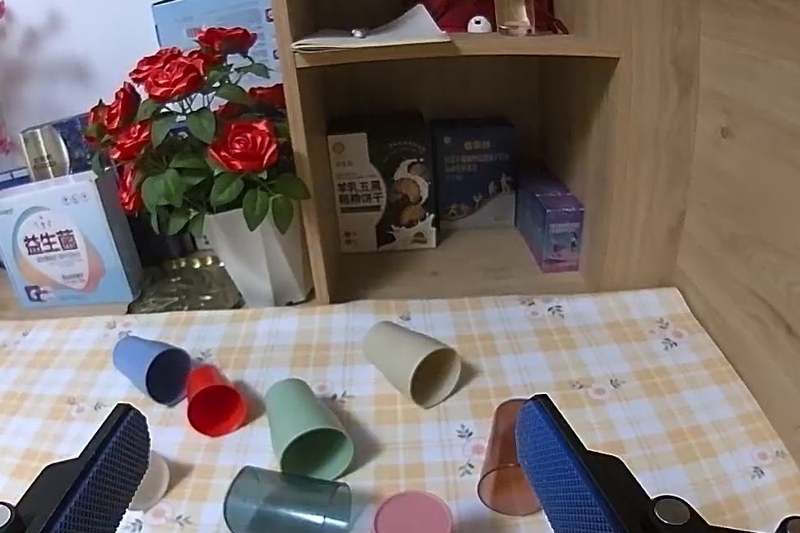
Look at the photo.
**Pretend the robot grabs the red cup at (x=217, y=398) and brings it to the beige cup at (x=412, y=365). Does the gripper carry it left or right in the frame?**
right

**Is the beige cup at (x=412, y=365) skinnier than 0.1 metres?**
yes

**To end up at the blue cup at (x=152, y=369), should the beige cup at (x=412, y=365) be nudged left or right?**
left

